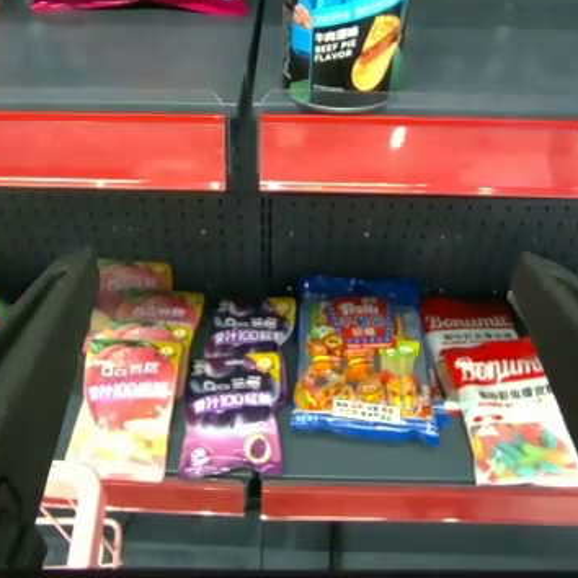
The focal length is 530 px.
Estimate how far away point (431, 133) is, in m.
0.271
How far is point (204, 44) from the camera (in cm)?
35.3
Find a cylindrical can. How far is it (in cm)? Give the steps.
Pixel: (343, 23)
Edges: (284, 51), (400, 51)
Apparent span = 400 - 284 = 116 px
Physical span ≈ 5.9 cm
Distance from the camera = focal length * physical span / apparent span = 530 * 5.9 / 116 = 27.0 cm
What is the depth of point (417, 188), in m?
0.283
